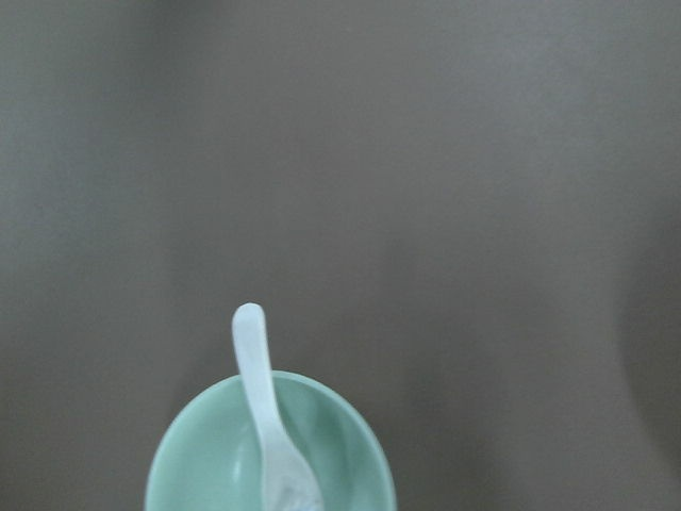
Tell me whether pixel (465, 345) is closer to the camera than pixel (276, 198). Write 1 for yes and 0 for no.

1

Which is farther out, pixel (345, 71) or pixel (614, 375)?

pixel (345, 71)

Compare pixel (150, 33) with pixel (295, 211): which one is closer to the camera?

pixel (295, 211)

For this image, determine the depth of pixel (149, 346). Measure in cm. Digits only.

34.5

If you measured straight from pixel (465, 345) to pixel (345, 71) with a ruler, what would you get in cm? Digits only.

20.6

